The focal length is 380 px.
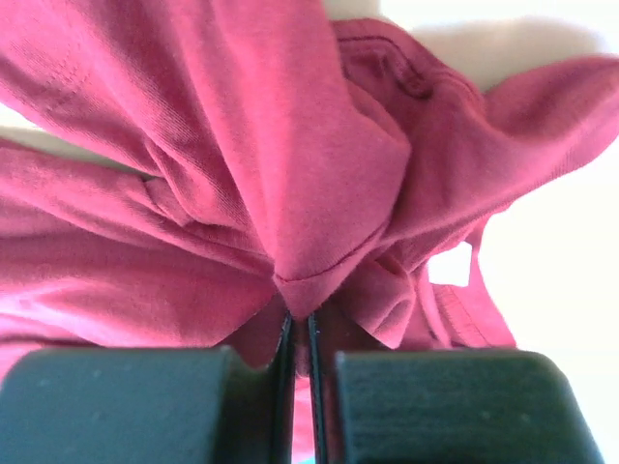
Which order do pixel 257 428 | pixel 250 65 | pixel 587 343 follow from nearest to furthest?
pixel 257 428
pixel 250 65
pixel 587 343

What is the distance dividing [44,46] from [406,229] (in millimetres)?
130

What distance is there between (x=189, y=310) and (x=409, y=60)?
4.78 inches

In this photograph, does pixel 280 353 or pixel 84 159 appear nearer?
pixel 280 353

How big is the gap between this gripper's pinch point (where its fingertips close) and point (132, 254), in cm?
7.1

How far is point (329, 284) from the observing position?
0.115m

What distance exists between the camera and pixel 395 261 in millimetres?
139

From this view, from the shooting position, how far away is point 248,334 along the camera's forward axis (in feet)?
0.279

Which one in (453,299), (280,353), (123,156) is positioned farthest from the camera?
(453,299)

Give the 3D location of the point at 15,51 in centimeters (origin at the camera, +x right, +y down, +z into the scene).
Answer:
(-9.2, -5.7, 11.8)

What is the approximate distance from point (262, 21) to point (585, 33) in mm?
97

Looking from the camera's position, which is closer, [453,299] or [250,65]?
[250,65]

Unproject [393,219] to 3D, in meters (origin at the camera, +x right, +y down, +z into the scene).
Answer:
(0.029, -0.003, 0.125)

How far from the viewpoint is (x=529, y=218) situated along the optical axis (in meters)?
0.158

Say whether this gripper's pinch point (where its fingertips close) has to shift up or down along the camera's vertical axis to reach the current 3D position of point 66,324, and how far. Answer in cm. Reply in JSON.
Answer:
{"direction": "down", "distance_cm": 2.1}

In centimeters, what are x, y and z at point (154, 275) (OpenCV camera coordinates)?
(-6.1, 1.8, 15.2)

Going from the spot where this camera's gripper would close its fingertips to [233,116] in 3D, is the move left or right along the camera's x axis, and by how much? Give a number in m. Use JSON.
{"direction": "left", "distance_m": 0.021}

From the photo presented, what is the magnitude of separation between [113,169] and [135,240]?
0.029 meters

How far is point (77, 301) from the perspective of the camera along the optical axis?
153mm

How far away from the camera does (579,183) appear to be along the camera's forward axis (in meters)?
0.144

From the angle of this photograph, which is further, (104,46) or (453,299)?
(453,299)

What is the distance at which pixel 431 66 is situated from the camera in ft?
0.377

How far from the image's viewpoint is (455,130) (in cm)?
11.3

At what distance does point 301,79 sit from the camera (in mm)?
102

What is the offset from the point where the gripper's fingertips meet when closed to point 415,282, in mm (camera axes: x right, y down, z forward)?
(47, 2, 8)

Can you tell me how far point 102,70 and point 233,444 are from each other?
4.71 inches

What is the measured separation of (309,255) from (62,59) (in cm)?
10.1
